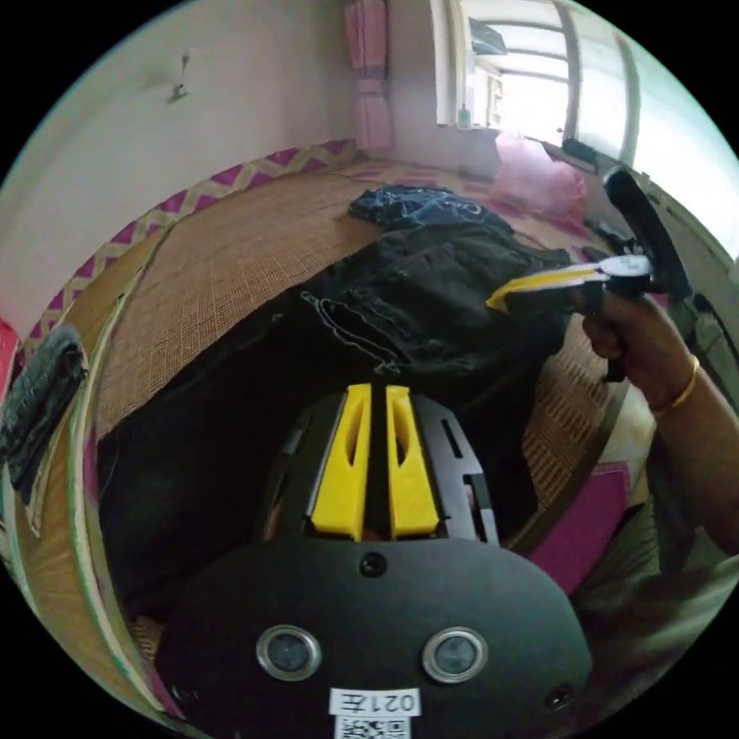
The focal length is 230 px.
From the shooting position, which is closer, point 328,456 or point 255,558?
point 255,558

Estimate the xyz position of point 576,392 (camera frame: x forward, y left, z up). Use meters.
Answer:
(0.188, -0.216, -0.021)

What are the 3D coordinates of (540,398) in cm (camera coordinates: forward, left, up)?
(18.9, -16.3, -2.6)

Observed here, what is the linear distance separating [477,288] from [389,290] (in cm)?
10.4

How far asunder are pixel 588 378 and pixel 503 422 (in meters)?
0.144

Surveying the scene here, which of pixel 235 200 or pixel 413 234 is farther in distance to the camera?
pixel 235 200

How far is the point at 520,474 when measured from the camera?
0.151 metres

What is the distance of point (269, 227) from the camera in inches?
21.31

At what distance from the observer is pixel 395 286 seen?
260mm

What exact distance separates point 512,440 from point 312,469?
0.165 meters

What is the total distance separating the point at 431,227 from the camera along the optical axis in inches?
13.20

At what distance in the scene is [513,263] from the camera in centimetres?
27.2

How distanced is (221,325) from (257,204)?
0.796 metres

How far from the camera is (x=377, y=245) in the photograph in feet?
0.993

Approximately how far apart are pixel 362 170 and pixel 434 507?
1.440 meters

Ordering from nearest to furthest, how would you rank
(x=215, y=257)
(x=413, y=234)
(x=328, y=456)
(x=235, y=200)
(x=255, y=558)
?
(x=255, y=558) < (x=328, y=456) < (x=413, y=234) < (x=215, y=257) < (x=235, y=200)

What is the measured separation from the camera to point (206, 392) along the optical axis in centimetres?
21.4

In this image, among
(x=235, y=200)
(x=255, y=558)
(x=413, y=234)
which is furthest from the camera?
(x=235, y=200)

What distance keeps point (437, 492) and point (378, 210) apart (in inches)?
19.95

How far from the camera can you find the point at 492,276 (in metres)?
0.258

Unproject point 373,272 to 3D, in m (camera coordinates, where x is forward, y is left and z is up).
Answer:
(0.283, -0.005, 0.122)

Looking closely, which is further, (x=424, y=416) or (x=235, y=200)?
(x=235, y=200)

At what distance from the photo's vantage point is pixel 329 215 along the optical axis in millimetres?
536
